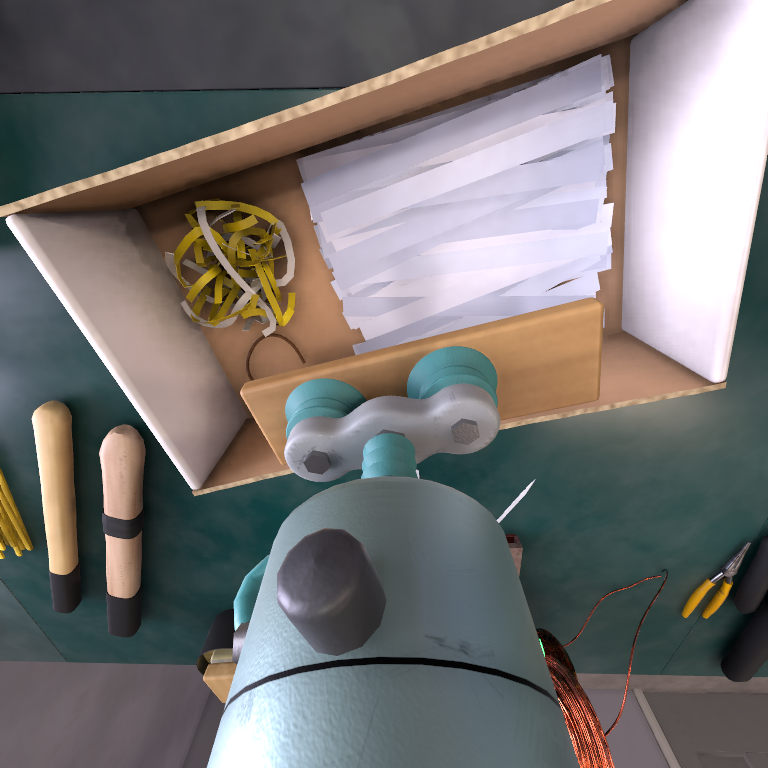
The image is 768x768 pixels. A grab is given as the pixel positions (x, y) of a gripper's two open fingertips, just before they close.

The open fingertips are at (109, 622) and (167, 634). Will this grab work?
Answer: No

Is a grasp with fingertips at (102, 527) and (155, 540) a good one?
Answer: Yes

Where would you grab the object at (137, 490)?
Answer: [[103, 535], [155, 547]]

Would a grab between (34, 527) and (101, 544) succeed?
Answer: Yes

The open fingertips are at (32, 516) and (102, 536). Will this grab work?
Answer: Yes

